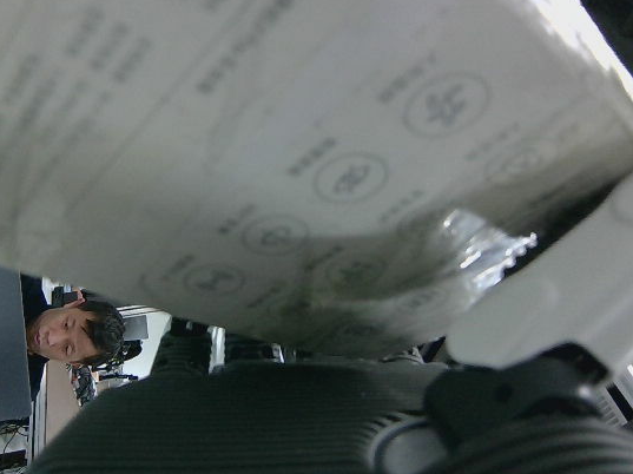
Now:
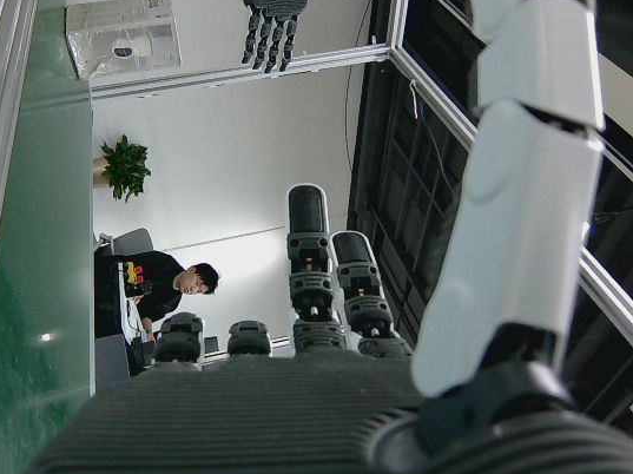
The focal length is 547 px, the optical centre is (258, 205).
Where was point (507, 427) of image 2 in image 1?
on the gripper
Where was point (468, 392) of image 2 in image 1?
on the gripper
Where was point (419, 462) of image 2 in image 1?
on the gripper
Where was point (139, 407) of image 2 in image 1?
on the gripper
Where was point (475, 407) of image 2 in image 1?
on the gripper
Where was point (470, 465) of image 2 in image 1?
on the gripper
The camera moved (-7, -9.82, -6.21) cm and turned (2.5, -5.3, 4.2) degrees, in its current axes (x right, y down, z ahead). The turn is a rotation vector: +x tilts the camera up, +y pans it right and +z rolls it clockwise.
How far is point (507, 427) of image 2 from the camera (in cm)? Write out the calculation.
Match in image 1: it moves with the camera, so can't triangulate
Depth by eye ≈ 7.9 cm
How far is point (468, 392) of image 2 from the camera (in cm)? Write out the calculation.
Match in image 1: it moves with the camera, so can't triangulate
Depth by eye ≈ 8.9 cm
